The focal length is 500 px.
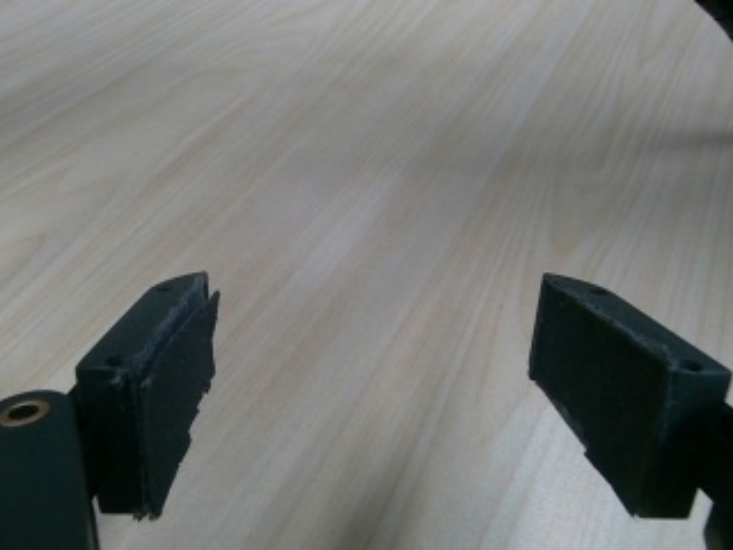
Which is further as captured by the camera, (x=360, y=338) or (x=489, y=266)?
(x=489, y=266)

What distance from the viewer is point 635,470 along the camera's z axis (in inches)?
2.99

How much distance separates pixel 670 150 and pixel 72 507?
26.3 centimetres

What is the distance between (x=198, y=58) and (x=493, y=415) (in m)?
0.224

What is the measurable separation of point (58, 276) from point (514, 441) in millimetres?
159

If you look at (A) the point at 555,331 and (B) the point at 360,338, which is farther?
(B) the point at 360,338

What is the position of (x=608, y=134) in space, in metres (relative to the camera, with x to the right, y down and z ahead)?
(0.111, -0.065, 0.238)

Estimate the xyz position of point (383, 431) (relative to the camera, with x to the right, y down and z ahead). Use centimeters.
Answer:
(0.5, 4.6, 14.5)

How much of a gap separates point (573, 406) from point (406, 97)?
19.0 centimetres

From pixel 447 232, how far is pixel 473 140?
0.192 feet

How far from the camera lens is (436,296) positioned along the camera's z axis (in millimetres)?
175

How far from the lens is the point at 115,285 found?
0.547 feet

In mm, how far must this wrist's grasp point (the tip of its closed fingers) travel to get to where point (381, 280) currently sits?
64

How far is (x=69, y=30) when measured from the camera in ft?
0.855

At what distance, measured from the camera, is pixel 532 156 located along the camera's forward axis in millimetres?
225

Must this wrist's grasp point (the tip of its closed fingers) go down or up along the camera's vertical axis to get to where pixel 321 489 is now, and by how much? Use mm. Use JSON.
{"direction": "down", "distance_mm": 51}

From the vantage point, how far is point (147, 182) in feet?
0.646

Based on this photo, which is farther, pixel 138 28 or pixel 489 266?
pixel 138 28

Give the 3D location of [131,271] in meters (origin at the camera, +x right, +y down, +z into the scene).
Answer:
(-0.083, -0.001, 0.171)

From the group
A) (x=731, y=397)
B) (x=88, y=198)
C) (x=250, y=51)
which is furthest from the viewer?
(x=250, y=51)

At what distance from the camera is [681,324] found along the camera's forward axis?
6.96 inches

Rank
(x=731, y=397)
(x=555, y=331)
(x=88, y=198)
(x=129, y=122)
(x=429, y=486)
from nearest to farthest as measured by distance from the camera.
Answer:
(x=555, y=331)
(x=429, y=486)
(x=731, y=397)
(x=88, y=198)
(x=129, y=122)

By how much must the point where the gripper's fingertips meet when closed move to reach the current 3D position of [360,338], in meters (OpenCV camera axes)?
(-0.003, 0.013, 0.049)

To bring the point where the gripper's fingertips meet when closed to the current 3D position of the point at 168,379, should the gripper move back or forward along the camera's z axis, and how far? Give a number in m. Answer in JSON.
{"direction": "back", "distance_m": 0.039}

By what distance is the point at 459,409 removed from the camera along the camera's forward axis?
152 millimetres

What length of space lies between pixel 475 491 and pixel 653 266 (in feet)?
0.368

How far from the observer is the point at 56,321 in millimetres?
156
